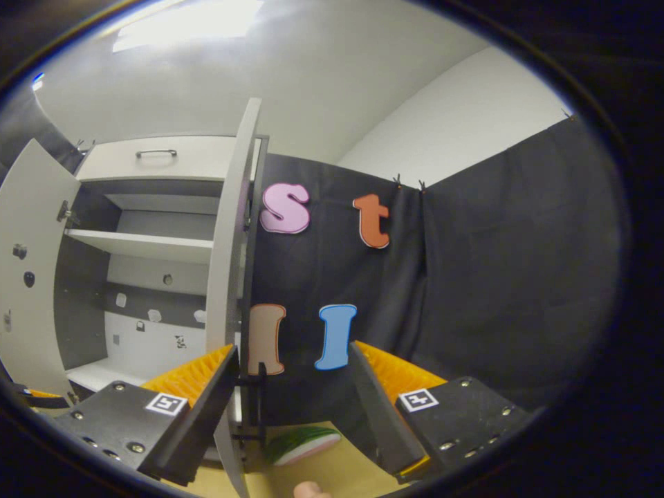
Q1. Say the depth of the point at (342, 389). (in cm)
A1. Looks like 74.4 cm.

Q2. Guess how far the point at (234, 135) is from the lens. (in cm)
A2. I'd estimate 45.9 cm.

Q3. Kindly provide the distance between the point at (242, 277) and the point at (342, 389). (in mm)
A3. approx 739 mm

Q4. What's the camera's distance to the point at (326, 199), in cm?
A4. About 90.1 cm from the camera.

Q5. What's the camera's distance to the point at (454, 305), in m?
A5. 0.756 m from the camera.

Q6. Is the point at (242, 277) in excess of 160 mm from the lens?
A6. yes

